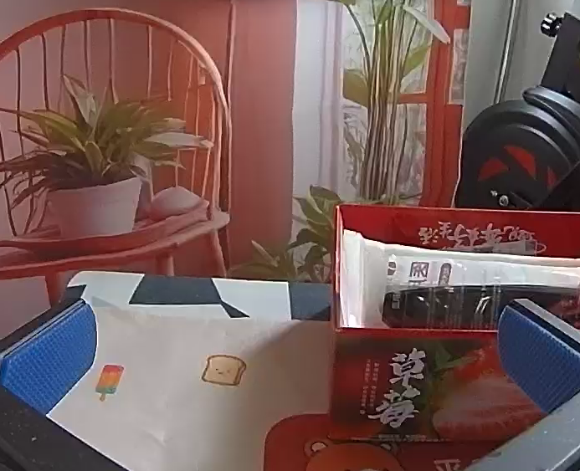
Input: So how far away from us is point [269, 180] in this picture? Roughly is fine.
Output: 103 cm
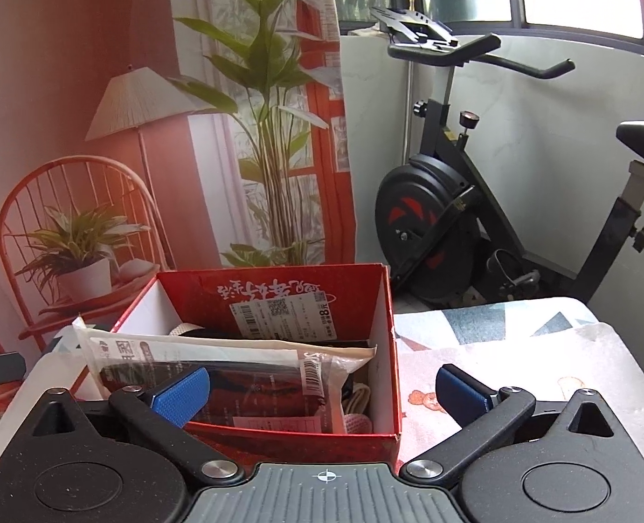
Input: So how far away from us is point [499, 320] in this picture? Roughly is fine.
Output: 48 cm
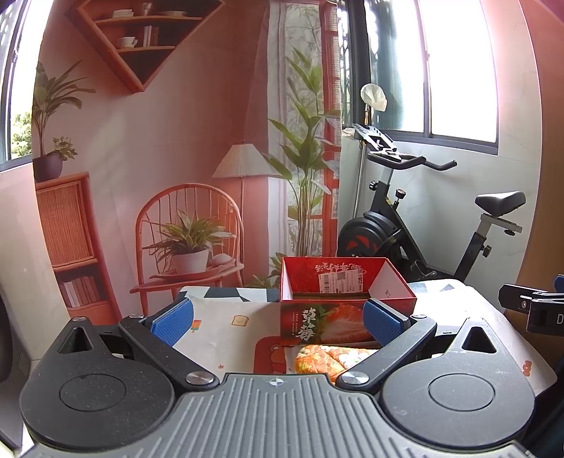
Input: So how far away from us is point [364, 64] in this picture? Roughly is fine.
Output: 158 cm
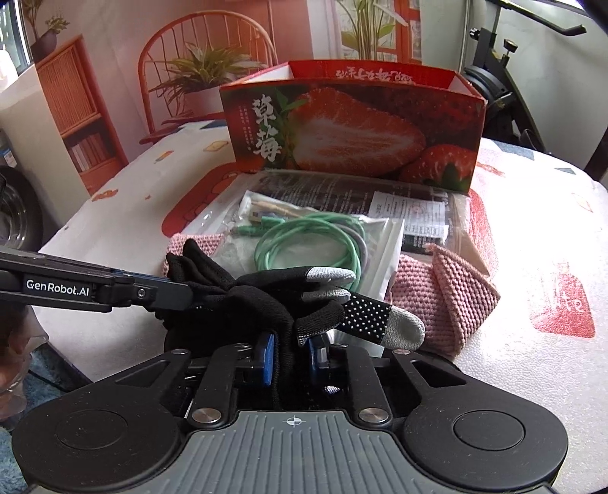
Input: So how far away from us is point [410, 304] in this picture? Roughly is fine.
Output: 18 cm
